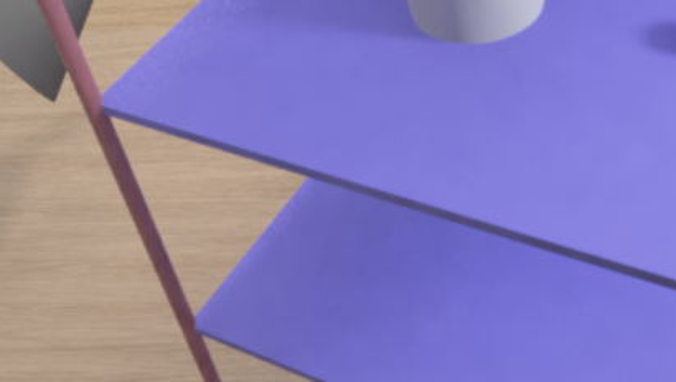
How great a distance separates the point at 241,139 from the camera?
17.66 inches

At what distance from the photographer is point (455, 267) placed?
0.599m

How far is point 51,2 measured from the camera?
1.447ft

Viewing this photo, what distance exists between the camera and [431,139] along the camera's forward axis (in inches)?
16.86

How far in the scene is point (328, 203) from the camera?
65.4cm

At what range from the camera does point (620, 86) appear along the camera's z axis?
1.417 feet
